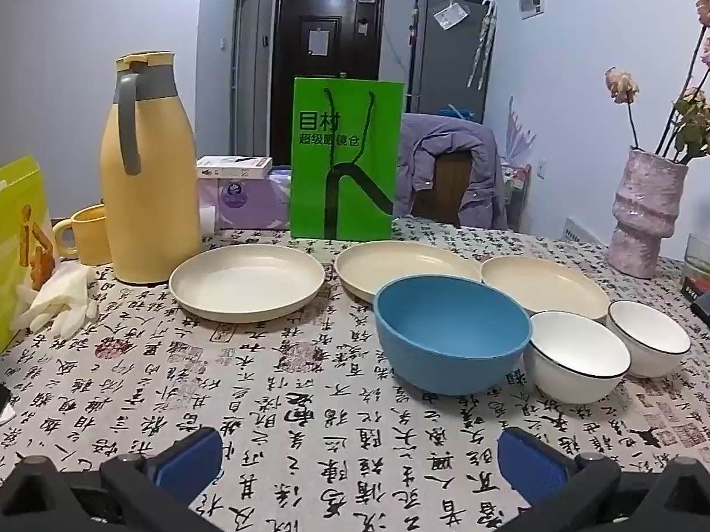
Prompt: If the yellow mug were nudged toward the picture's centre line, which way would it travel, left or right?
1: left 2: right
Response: 2

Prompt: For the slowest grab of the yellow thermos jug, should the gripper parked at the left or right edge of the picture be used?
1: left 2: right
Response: 2

